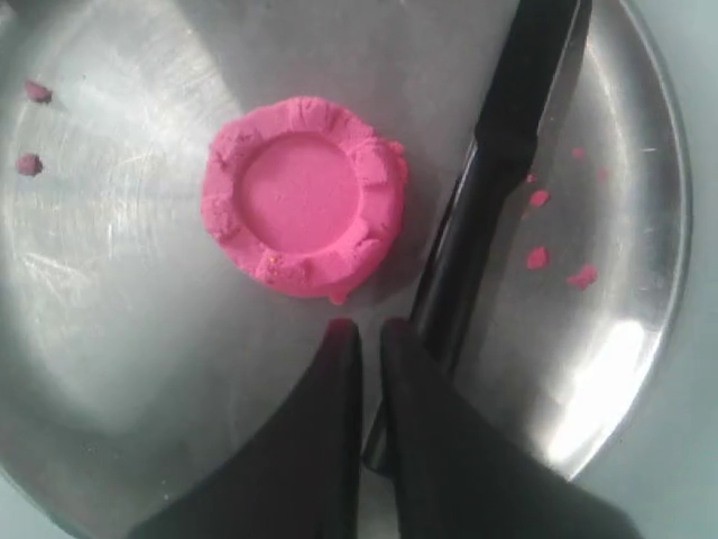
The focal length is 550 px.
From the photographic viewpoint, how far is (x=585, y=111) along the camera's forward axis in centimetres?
18.2

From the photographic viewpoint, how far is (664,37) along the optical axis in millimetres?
179

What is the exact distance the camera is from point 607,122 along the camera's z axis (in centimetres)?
18.1

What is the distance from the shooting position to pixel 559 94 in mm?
183

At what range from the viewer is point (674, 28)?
179mm

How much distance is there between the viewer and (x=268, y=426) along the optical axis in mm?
97

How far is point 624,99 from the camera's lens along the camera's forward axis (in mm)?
179

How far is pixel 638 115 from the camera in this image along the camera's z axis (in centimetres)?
17.8
